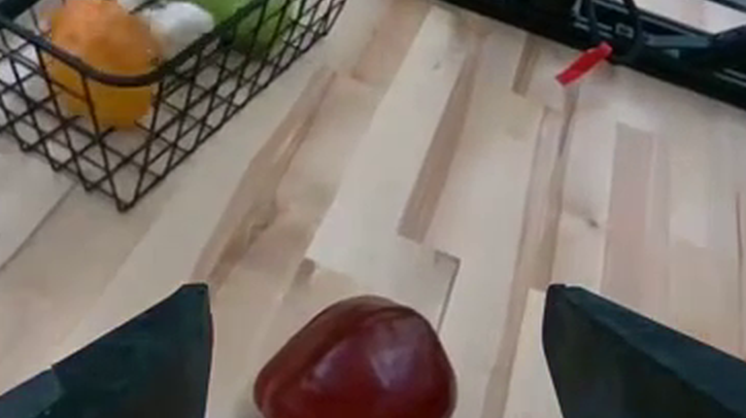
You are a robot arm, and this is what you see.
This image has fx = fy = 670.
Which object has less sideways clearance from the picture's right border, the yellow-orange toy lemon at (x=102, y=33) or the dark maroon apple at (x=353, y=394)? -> The dark maroon apple
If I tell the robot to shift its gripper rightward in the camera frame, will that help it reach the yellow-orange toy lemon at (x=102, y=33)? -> No
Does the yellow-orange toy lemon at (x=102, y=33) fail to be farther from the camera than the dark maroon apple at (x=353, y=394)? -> No
